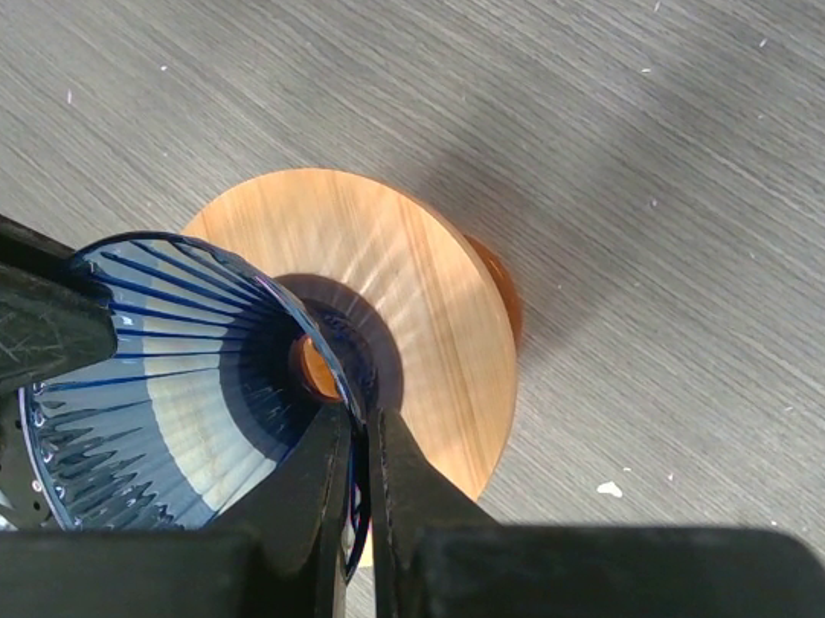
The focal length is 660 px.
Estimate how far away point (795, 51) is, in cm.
25.2
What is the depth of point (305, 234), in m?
0.187
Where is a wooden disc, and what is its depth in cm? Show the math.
Pixel: (324, 226)
Edge pixels: (262, 178), (513, 410)
Apparent size = sqrt((513 - 262)**2 + (410 - 178)**2) = 342 px
True size ~ 9.6 cm
Depth = focal length * true size / apparent size = 660 * 9.6 / 342 = 18.5 cm
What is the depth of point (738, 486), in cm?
28.5
